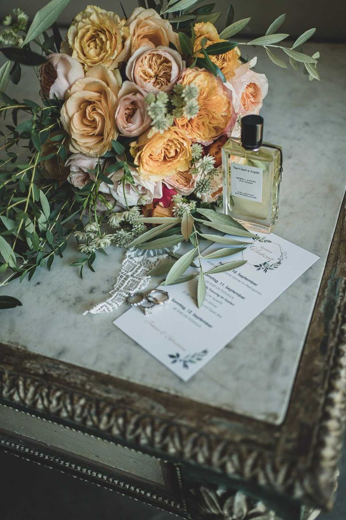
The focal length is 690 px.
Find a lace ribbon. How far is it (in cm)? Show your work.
Position in the image: (131, 277)
Opposite edges: (97, 313), (174, 246)
Span in pixels = √((174 − 97)² + (313 − 246)²) = 102 px
True span ≈ 9.6 cm
Depth = focal length × true span / span in pixels = 690 × 9.6 / 102 = 64.9 cm
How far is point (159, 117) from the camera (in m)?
0.578
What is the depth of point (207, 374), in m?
0.555
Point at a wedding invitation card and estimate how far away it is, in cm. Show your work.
Position in the image: (219, 308)
Opposite edges: (146, 350), (301, 248)
Span in pixels = √((301 − 146)² + (350 − 248)²) = 186 px
True span ≈ 16.2 cm
Depth = focal length × true span / span in pixels = 690 × 16.2 / 186 = 60.1 cm
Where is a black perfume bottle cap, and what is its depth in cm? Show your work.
Position in the image: (251, 132)
Opposite edges: (250, 149), (253, 115)
Span in pixels = √((253 − 250)² + (149 − 115)²) = 34 px
True span ≈ 2.9 cm
Depth = focal length × true span / span in pixels = 690 × 2.9 / 34 = 58.9 cm
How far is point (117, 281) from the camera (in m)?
0.640
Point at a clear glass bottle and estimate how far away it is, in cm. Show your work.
Position in the image: (251, 178)
Opposite edges: (248, 115), (254, 231)
Span in pixels = √((254 − 248)² + (231 − 115)²) = 116 px
True span ≈ 10.7 cm
Depth = focal length × true span / span in pixels = 690 × 10.7 / 116 = 63.6 cm
